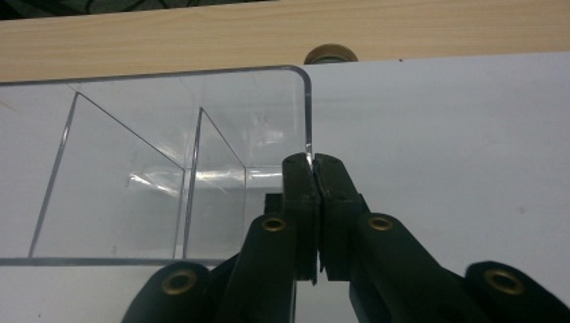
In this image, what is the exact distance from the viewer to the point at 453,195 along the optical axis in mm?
195

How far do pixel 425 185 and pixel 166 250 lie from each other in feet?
0.60

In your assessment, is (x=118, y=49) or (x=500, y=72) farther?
(x=118, y=49)

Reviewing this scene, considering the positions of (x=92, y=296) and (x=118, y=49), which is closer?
(x=92, y=296)

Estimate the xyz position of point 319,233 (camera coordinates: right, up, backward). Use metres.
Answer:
(0.010, -0.020, -0.080)

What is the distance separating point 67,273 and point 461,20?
382 millimetres

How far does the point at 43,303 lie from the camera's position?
19.9 centimetres

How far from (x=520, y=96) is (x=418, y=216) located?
0.396 feet

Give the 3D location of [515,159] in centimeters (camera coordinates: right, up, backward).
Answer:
(15.8, 0.1, -19.9)

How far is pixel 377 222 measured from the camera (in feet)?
0.24

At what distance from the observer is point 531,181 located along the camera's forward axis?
193 millimetres

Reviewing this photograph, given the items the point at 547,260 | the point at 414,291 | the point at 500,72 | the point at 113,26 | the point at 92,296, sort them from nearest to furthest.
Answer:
the point at 414,291 → the point at 547,260 → the point at 92,296 → the point at 500,72 → the point at 113,26

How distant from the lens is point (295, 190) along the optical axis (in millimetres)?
83

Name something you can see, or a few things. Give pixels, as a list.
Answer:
- clear plastic compartment organiser (161, 155)

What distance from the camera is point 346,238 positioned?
7.7cm

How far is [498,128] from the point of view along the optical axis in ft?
0.68

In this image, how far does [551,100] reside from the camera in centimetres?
21.0

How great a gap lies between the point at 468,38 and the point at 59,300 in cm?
38.3
